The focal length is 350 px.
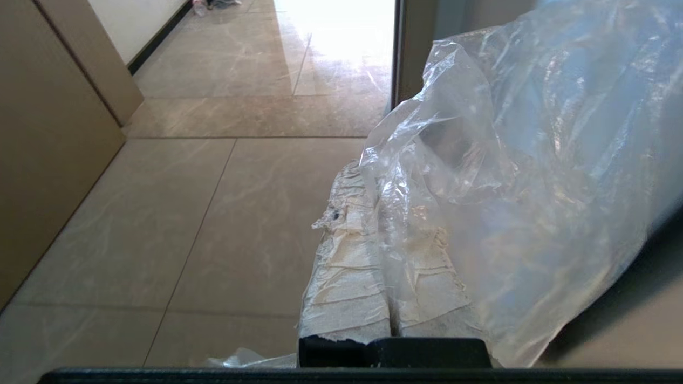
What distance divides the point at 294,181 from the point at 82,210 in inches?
24.52

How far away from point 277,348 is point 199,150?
720 millimetres

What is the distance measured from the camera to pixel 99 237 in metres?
0.947

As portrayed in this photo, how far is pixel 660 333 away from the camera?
503 mm

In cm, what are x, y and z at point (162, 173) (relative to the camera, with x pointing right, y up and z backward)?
(-56.5, 5.8, -110.1)

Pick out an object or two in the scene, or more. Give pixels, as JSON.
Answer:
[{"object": "trash bag", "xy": [537, 158]}]

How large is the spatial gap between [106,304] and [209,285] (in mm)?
238

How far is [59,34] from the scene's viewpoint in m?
0.975

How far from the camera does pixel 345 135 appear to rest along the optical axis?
3.830 ft

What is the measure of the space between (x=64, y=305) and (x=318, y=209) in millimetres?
642

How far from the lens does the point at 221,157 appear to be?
3.708 ft

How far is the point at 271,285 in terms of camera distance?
821 millimetres

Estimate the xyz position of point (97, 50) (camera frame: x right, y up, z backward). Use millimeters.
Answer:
(-799, 463, -1140)

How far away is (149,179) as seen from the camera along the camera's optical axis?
108.5 centimetres

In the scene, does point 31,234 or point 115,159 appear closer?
point 31,234

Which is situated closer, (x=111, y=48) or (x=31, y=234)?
(x=31, y=234)

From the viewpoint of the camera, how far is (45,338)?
769 mm

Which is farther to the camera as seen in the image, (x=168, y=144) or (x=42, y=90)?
(x=168, y=144)
